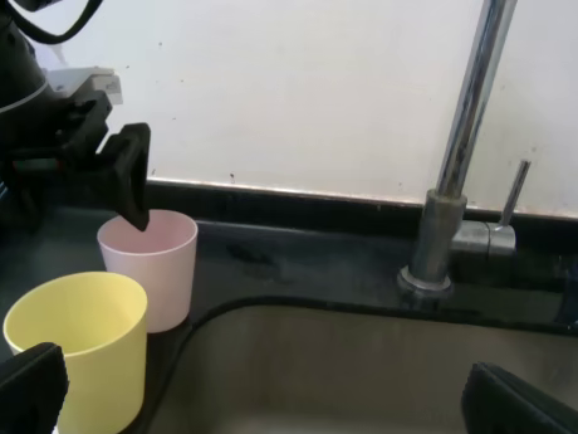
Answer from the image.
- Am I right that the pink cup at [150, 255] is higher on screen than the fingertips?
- yes
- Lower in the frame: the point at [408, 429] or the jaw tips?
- the point at [408, 429]
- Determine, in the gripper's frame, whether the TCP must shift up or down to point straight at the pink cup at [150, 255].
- down
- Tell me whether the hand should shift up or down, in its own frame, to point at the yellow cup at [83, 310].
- down
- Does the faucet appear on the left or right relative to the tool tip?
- right
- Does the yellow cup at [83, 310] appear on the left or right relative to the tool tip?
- left
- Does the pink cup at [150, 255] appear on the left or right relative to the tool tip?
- left
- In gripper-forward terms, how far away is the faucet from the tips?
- about 0.270 m
